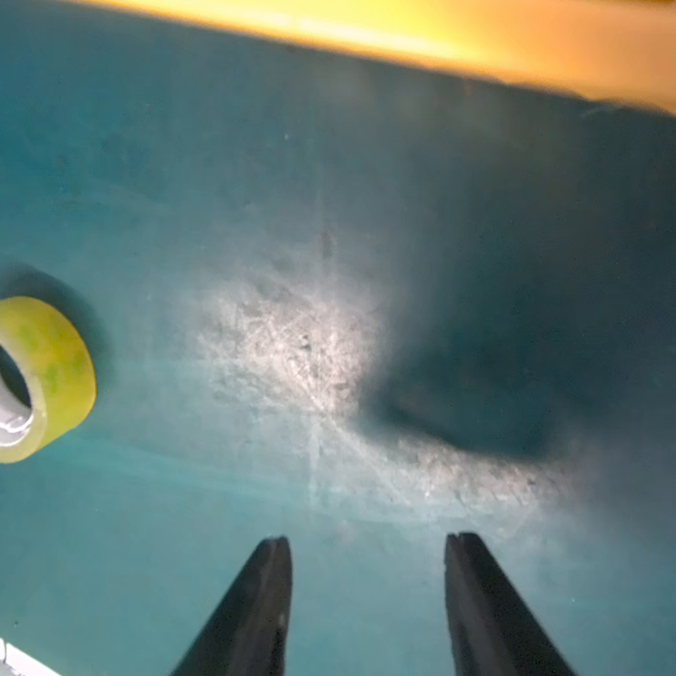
Q: Which side would I find the tape roll located at (4,428) on relative to my fingers, left or right?
A: left
Q: What's the approach-axis offset to the tape roll located at (4,428) from the fingertips in centimeters? A rough figure will do. Spell it out.
A: four centimetres
